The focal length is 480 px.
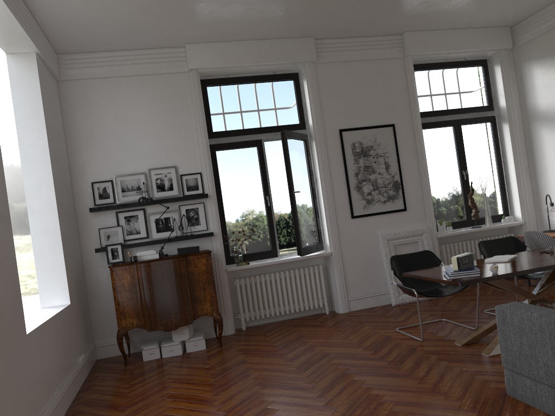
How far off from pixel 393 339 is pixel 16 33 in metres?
4.99

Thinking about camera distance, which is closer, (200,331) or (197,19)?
(197,19)

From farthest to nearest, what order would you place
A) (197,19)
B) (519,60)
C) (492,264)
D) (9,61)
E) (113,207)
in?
(519,60)
(113,207)
(197,19)
(9,61)
(492,264)

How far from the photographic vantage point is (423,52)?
23.7 feet

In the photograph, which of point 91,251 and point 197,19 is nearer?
point 197,19

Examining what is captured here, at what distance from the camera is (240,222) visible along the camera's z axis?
6.98m

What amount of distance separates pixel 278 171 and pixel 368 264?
12.6 ft

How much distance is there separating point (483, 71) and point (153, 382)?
691 cm

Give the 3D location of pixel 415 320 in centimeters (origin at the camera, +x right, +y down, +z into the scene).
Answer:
(172, 126, 595)

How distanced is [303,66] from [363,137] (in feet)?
4.49

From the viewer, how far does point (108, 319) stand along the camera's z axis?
627 centimetres

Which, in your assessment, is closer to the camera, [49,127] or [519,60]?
[49,127]

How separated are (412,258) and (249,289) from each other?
2.35 m

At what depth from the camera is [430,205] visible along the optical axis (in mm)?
7306

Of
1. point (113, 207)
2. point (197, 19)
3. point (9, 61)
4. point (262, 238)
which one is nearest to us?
point (9, 61)

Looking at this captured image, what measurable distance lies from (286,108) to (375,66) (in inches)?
58.4

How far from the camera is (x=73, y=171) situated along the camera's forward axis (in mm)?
6241

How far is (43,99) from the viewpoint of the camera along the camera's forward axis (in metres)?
5.32

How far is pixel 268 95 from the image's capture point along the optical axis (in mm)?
7134

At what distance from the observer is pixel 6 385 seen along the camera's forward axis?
3.10 m

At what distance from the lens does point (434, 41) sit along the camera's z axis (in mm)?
7277

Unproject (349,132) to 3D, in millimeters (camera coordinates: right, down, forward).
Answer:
(1057, -1268, 7076)

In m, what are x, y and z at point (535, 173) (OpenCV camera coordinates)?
(4.09, -0.72, 7.62)
